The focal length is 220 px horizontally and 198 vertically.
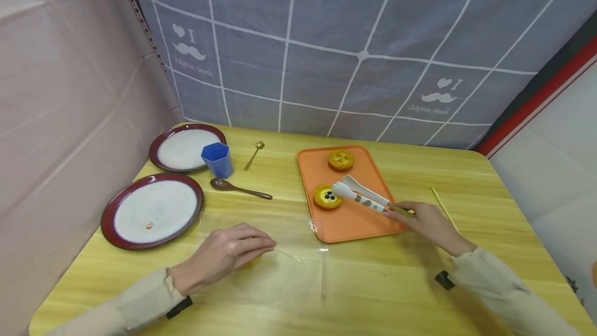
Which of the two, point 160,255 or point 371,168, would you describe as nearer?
point 160,255

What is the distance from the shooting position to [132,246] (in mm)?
445

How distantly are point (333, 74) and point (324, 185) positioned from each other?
0.29m

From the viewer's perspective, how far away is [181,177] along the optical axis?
0.56 meters

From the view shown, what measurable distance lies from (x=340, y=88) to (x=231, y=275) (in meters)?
0.51

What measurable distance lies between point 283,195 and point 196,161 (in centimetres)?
27.4

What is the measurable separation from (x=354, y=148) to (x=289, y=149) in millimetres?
197

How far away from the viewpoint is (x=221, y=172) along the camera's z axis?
0.55 meters

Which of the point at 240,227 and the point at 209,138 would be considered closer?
the point at 240,227

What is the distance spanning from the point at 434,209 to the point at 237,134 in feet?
1.84

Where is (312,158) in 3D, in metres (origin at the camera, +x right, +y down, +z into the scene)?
(0.037, -0.029, 0.627)

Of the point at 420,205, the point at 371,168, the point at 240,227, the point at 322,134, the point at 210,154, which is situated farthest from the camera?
the point at 322,134

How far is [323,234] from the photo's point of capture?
1.570 ft

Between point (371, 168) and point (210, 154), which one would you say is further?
point (371, 168)

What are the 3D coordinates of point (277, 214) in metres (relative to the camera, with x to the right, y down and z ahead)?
(-0.051, 0.124, 0.510)

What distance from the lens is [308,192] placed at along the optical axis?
21.74 inches

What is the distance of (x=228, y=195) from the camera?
541mm

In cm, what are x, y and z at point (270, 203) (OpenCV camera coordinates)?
(-7.2, 9.9, 53.1)

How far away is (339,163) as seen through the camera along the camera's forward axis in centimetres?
58.6

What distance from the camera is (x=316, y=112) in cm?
59.5

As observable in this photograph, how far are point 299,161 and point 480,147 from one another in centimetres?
60.5

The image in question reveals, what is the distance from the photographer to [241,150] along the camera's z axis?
63.4cm

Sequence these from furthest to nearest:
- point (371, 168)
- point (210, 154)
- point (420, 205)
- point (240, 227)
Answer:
point (371, 168)
point (210, 154)
point (420, 205)
point (240, 227)
